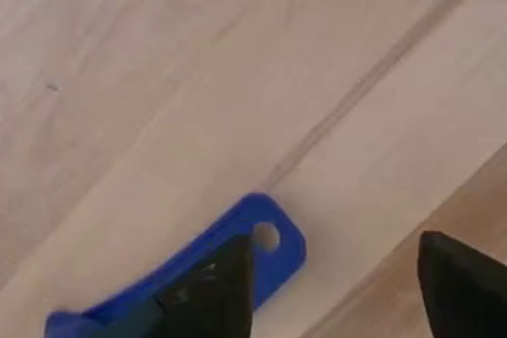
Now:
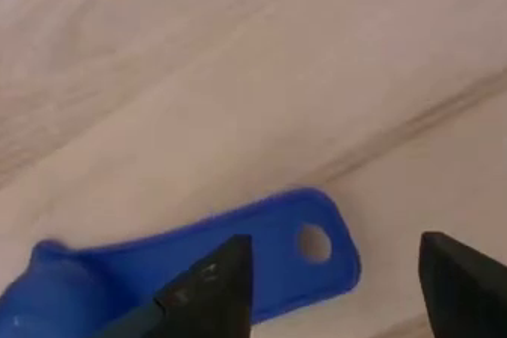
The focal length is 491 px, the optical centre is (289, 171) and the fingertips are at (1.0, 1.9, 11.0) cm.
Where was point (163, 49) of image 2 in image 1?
[120, 128]
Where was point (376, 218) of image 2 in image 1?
[311, 206]
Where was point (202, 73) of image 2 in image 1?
[154, 137]
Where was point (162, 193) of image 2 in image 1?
[144, 240]
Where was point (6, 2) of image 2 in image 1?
out of view
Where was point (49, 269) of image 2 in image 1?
[62, 330]
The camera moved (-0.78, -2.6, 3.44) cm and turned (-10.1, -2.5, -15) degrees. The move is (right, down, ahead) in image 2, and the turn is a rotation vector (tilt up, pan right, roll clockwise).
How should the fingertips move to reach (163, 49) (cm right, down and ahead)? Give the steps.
Same point in image 1: (120, 128)
Lens distortion: small
Corrected for the turn = (120, 128) rotated by (10.1, 2.5, 15) degrees = (166, -1)
Parallax in y = -1 - 49 = -50 px
Pixels from centre = -1 - 171 = -172 px
Depth = (focal length · move down - pixels from centre · move ahead) / parallax = (491 · (-2.6) - (-172) · 3.44) / (-50) = (-1276.6 - (-591.68)) / (-50) = -684.92 / (-50) = 13.7 cm
Right of the camera = (x - centre x) · depth / focal length = (163 - 289) · 13.7 / 491 = -3.5 cm
Down from the camera = (y - centre y) · depth / focal length = (49 - 171) · 13.7 / 491 = -3.4 cm
From the fingertips = (right, down, depth) - fingertips = (-3.5, -3.4, 13.7) - (1.0, 1.9, 11.0) = (-4.5, -5.3, 2.7) cm
Between the fingers? no
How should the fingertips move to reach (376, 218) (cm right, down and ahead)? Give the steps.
Same point in image 1: (311, 206)
Lens distortion: small
Corrected for the turn = (311, 206) rotated by (10.1, 2.5, 15) degrees = (334, 128)
Parallax in y = 128 - 218 = -90 px
Pixels from centre = 128 - 171 = -43 px
Depth = (focal length · move down - pixels from centre · move ahead) / parallax = (491 · (-2.6) - (-43) · 3.44) / (-90) = (-1276.6 - (-147.92)) / (-90) = -1128.68 / (-90) = 12.5 cm
Right of the camera = (x - centre x) · depth / focal length = (376 - 289) · 12.5 / 491 = 2.2 cm
Down from the camera = (y - centre y) · depth / focal length = (218 - 171) · 12.5 / 491 = 1.2 cm
From the fingertips = (right, down, depth) - fingertips = (2.2, 1.2, 12.5) - (1.0, 1.9, 11.0) = (1.2, -0.7, 1.5) cm
Between the fingers? no
